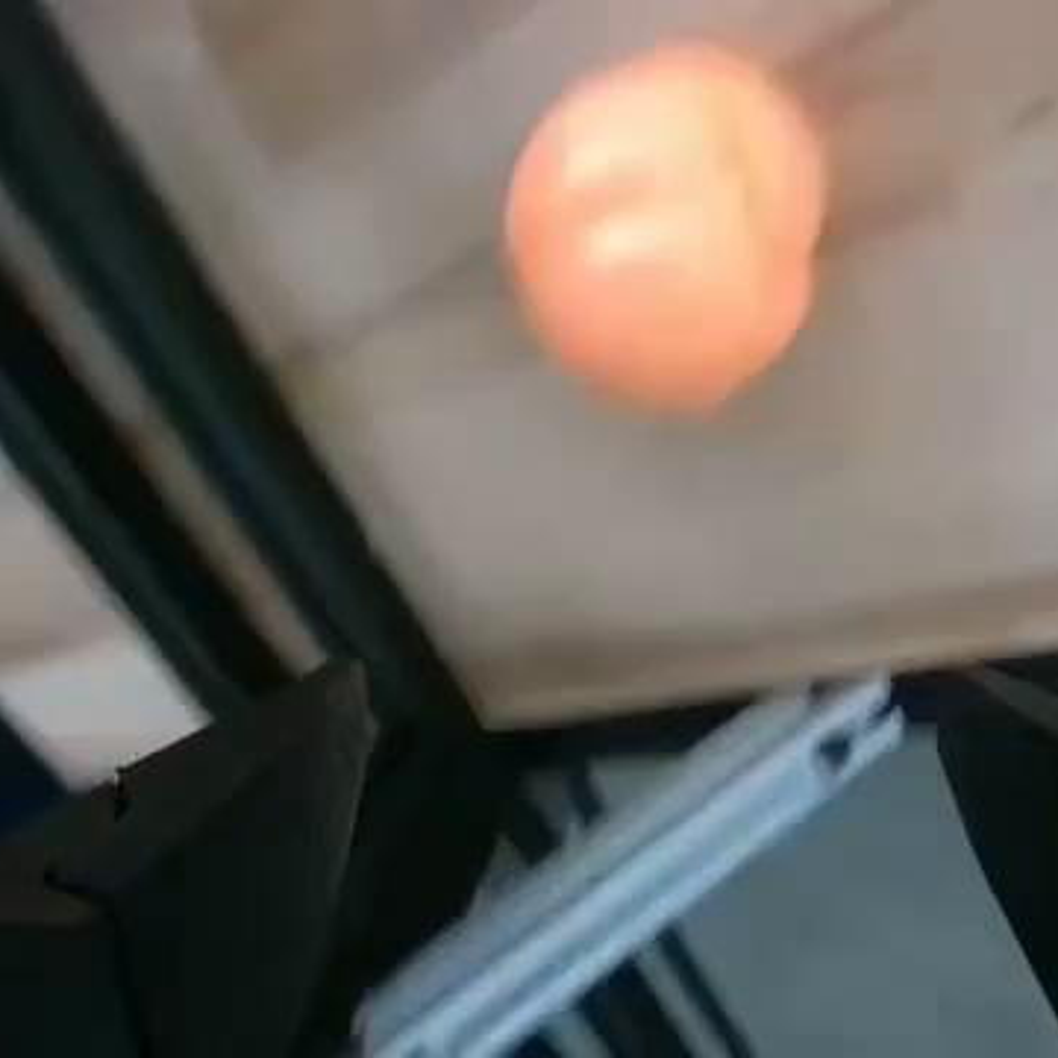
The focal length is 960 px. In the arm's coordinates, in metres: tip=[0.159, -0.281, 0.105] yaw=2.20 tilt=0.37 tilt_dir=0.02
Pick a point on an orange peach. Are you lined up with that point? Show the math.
Orange peach: at (668, 218)
Spot straight below the gripper: (716, 409)
Gap right in the image ≈ -0.009 m
Gap up in the image ≈ 0.033 m
Image right, in the arm's axes = (cos(yaw), sin(yaw)) = (cos(2.20), sin(2.20)) = (-0.589, 0.808)
Image up, in the arm's axes = (-sin(yaw), cos(yaw)) = (-0.808, -0.589)
Move = gap right × image right + gap up × image up = -0.009 × (-0.589, 0.808) + 0.033 × (-0.808, -0.589) = (-0.021, -0.027) m
Target = tip + move = (0.159, -0.281) + (-0.021, -0.027) = (0.138, -0.308) m
Length of the move = √((-0.021)² + (-0.027)²) = 0.034 m
Lined up (within 0.02 m)? 0.034 ≥ 0.02, so no
